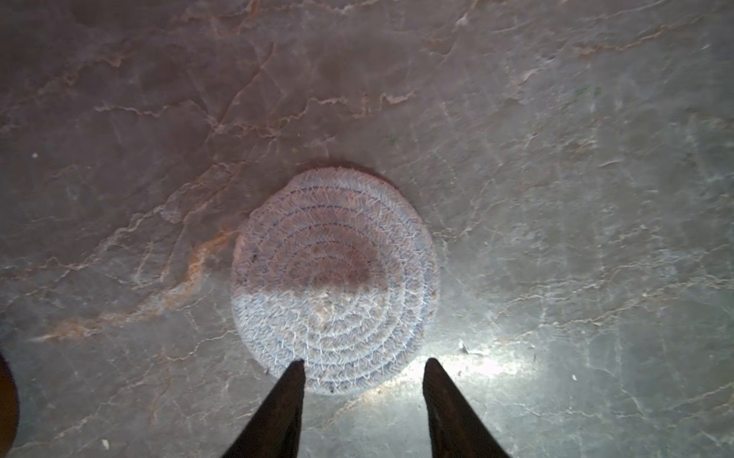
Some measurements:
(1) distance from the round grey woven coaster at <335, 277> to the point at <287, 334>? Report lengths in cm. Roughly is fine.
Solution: Roughly 4 cm in a straight line.
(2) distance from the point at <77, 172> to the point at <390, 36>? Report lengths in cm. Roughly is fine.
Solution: Roughly 16 cm in a straight line.
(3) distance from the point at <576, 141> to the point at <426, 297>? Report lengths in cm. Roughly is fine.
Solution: Roughly 10 cm in a straight line.
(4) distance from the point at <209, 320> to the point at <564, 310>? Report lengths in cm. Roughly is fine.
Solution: Roughly 18 cm in a straight line.
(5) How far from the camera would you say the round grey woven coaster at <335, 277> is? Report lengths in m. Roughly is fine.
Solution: The depth is 0.13 m.
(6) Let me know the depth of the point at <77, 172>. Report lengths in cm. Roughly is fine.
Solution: 13 cm, roughly.
